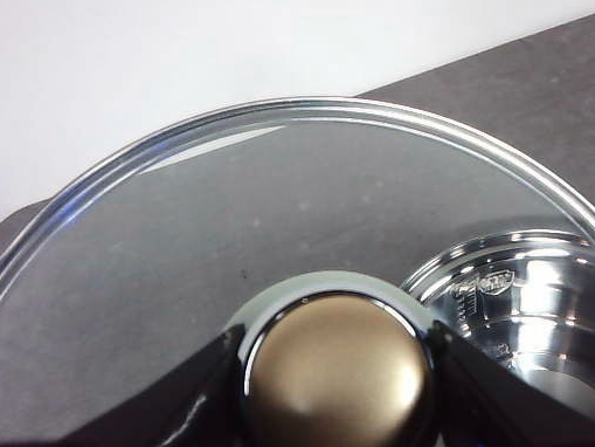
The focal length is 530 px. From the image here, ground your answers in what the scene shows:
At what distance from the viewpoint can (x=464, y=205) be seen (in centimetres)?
60.7

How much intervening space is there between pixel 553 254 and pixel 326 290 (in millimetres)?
314

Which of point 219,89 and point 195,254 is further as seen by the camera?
point 219,89

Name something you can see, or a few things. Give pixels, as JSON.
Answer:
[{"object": "glass lid", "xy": [247, 220]}]

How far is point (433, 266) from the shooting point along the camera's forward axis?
382 mm

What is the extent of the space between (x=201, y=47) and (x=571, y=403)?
0.602 meters

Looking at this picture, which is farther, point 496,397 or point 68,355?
point 68,355

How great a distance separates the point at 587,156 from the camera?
0.622 metres

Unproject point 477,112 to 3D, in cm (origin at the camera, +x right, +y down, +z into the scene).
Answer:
(25.3, -15.5, 73.3)

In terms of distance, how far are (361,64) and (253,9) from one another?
184 millimetres

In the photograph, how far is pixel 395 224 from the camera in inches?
24.08

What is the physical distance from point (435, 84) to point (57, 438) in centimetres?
67.2

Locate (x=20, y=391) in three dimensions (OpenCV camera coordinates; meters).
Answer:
(-0.298, 0.181, 0.596)

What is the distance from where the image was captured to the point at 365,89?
0.826 m

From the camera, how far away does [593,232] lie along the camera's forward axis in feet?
0.552

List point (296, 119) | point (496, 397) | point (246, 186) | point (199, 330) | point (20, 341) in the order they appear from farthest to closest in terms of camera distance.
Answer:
1. point (246, 186)
2. point (20, 341)
3. point (199, 330)
4. point (296, 119)
5. point (496, 397)

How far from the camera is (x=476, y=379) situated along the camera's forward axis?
0.096m

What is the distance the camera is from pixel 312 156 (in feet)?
2.482
